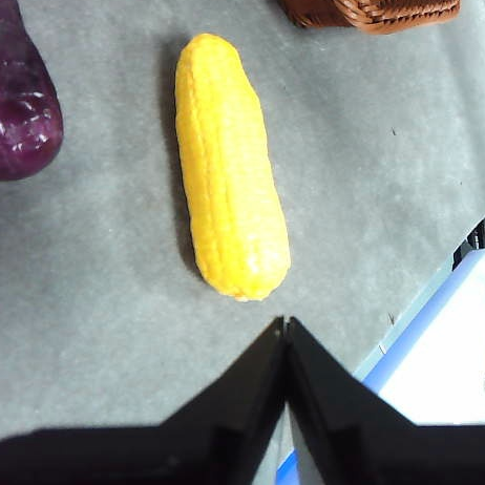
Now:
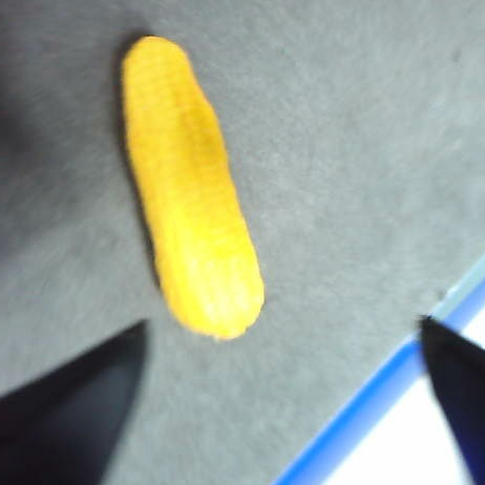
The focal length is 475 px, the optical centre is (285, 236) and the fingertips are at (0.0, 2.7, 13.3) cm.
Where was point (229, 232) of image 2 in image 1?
[269, 196]
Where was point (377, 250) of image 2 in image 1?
[347, 268]
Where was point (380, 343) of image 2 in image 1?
[351, 353]
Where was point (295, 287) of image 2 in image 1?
[288, 284]
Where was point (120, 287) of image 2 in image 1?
[150, 245]
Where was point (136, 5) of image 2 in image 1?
[183, 16]
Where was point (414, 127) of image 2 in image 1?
[369, 175]
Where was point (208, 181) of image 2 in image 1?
[254, 150]
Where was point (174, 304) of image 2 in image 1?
[215, 255]
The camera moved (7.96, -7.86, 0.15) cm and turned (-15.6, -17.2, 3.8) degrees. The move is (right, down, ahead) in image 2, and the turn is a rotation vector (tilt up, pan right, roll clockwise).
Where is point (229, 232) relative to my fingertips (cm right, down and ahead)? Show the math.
In image 1: (269, 196)
Lens distortion: small
Corrected for the turn = (269, 196) rotated by (15.6, 17.2, -3.8) degrees = (412, 50)
Parallax in x = 412 − 229 = 183 px
Pixels from centre = 412 − 285 = 127 px
Depth = (focal length × move right − pixels from centre × move ahead) / parallax = (475 × 7.96 − 127 × 0.15) / 183 = (3781 − 19.05) / 183 = 3761.95 / 183 = 20.6 cm
Right of the camera = (x − centre x) × depth / focal length = (229 − 285) × 20.6 / 475 = -2.4 cm
Down from the camera = (y − centre y) × depth / focal length = (232 − 236) × 20.6 / 475 = -0.2 cm
From the fingertips = (right, down, depth) − fingertips = (-2.4, -0.2, 20.6) − (0.0, 2.7, 13.3) = (-2.4, -2.9, 7.3) cm
Would closing now pinch that exact spot? no
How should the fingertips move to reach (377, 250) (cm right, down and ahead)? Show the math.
In image 1: (347, 268)
Lens distortion: small
Corrected for the turn = (347, 268) rotated by (15.6, 17.2, -3.8) degrees = (504, 123)
Parallax in x = 504 − 377 = 127 px
Pixels from centre = 504 − 285 = 219 px
Depth = (focal length × move right − pixels from centre × move ahead) / parallax = (475 × 7.96 − 219 × 0.15) / 127 = (3781 − 32.85) / 127 = 3748.15 / 127 = 29.5 cm
Right of the camera = (x − centre x) × depth / focal length = (377 − 285) × 29.5 / 475 = 5.7 cm
Down from the camera = (y − centre y) × depth / focal length = (250 − 236) × 29.5 / 475 = 0.9 cm
From the fingertips = (right, down, depth) − fingertips = (5.7, 0.9, 29.5) − (0.0, 2.7, 13.3) = (5.7, -1.8, 16.2) cm
Would closing now pinch that exact spot? no
